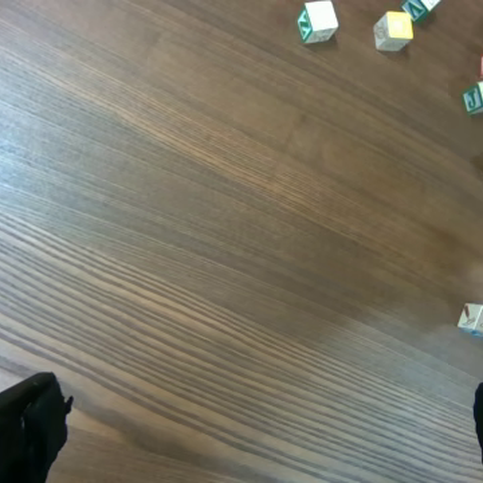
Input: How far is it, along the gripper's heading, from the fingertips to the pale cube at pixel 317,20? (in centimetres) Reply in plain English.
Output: About 43.9 centimeters along the axis.
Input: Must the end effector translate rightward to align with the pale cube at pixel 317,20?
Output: yes
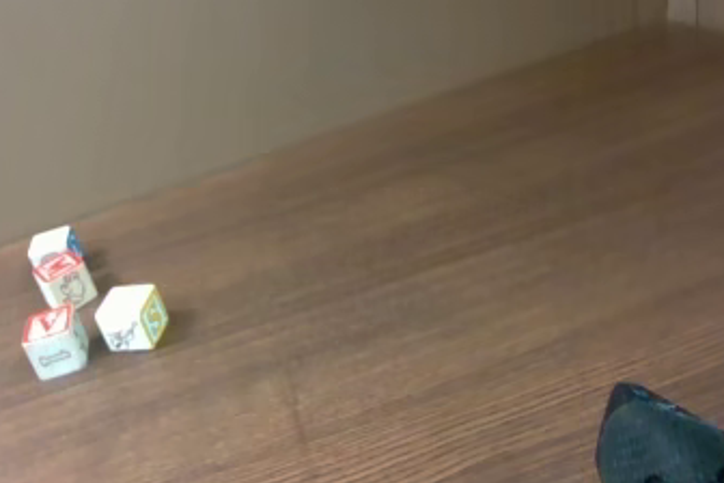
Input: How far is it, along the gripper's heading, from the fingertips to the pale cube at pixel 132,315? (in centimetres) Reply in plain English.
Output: About 27.4 centimeters along the axis.
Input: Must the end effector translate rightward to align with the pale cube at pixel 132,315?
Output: no
